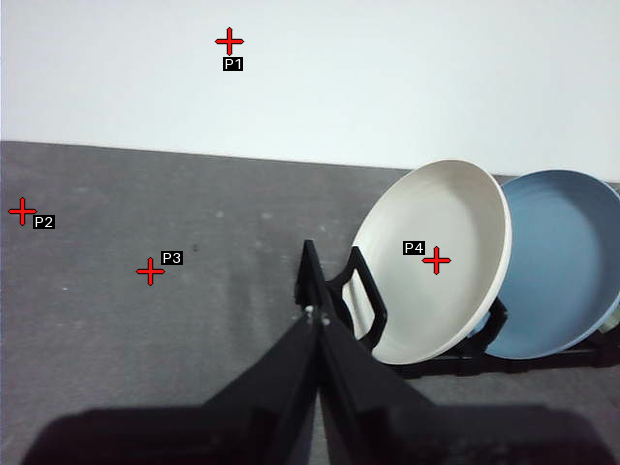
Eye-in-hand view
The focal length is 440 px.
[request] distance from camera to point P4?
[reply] 42.4 cm.
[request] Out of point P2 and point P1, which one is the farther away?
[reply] Point P1.
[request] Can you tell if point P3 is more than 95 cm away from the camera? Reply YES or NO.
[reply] NO.
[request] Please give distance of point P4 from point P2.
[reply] 49.4 cm.
